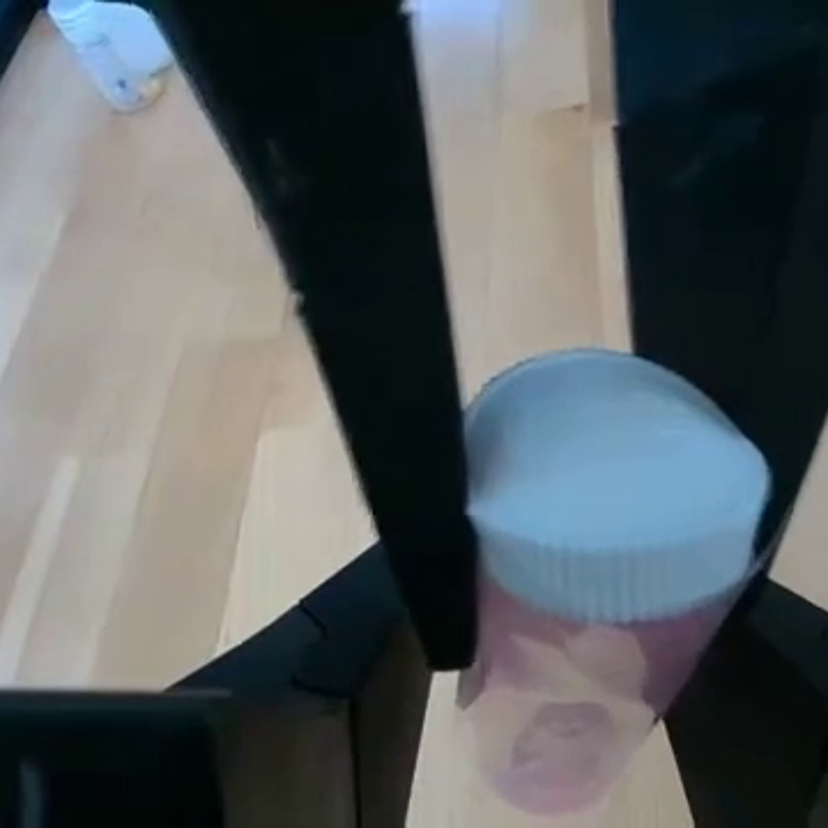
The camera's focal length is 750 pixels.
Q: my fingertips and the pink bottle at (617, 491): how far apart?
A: Distance is 0.050 meters.
